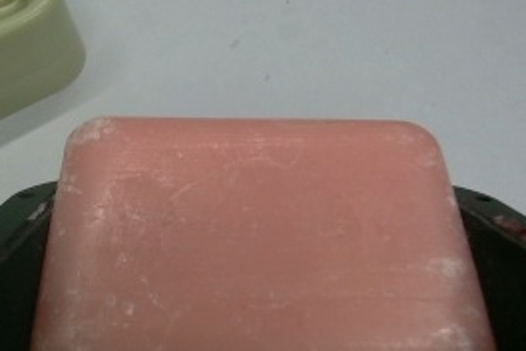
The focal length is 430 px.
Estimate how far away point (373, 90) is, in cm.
17.1
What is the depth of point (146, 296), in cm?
6.9
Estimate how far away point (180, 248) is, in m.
0.072
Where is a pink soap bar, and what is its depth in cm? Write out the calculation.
Position in the image: (260, 274)
Edge pixels: (47, 258), (471, 262)
Apparent size = √((471 − 47)² + (262 − 258)²) = 424 px
Physical size ≈ 7.2 cm
Distance from the camera = focal length × physical size / apparent size = 430 × 7.2 / 424 = 7.3 cm
